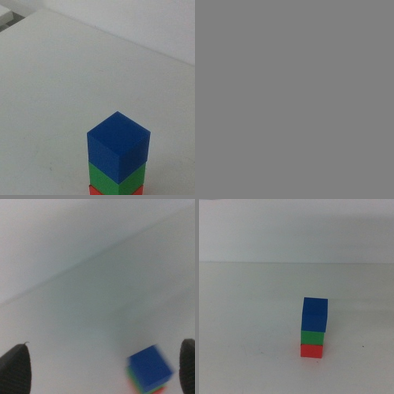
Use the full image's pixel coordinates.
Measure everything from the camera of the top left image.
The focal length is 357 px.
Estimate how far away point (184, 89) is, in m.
0.644
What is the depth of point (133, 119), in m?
0.608
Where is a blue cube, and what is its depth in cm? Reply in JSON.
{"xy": [117, 146], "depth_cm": 37.8}
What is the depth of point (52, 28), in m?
0.814
